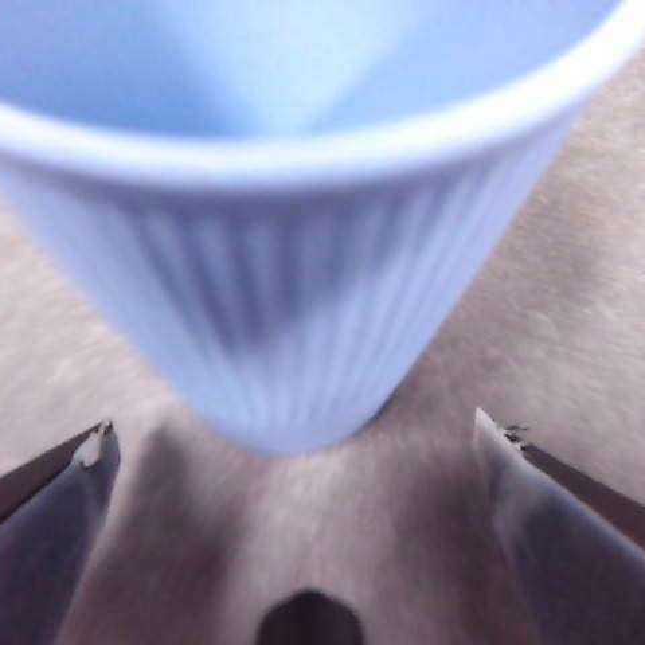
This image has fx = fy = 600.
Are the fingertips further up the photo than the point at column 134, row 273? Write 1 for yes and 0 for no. 0
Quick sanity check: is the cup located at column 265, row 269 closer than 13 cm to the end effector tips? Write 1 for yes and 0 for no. 1
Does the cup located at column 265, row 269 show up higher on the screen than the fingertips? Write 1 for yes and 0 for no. 1
